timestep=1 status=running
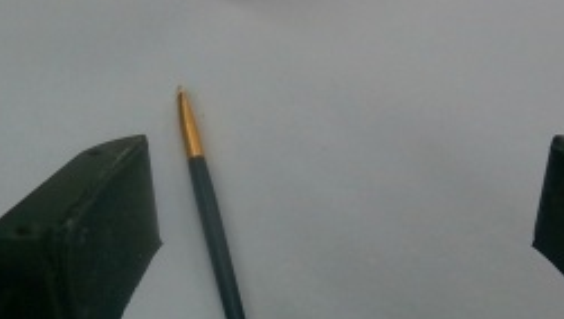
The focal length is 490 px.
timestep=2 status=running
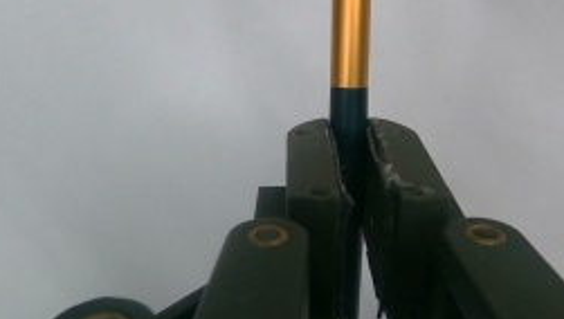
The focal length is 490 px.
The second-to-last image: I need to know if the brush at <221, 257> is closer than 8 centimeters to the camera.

No.

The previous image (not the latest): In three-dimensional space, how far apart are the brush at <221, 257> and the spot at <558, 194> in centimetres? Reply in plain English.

It comes to 12 centimeters.

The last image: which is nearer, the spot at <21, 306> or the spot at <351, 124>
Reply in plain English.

The spot at <351, 124>, by the look of it.

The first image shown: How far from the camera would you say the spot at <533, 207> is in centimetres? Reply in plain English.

Its depth is about 20 centimeters.

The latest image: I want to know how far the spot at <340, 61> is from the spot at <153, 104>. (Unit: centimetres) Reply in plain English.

I'd say 8 centimeters.

